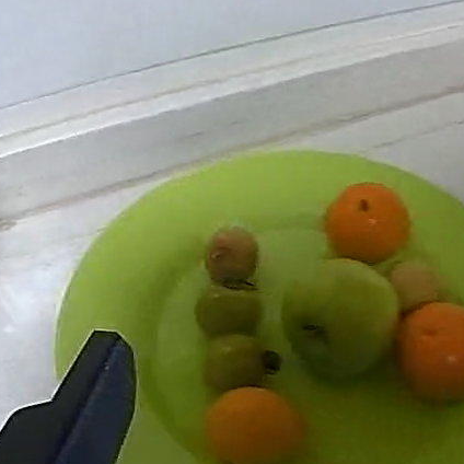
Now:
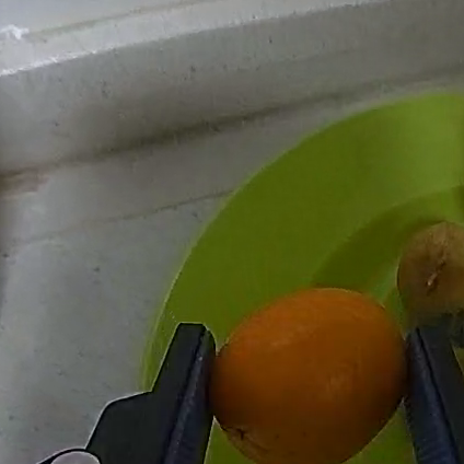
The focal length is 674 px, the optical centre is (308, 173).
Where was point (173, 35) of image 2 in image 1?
[83, 133]
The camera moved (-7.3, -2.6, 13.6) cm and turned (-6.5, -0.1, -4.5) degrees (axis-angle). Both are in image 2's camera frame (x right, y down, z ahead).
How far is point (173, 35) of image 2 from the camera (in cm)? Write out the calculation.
Same point in image 1: (83, 133)
Lens distortion: too large to triangulate
Depth: about 20.0 cm
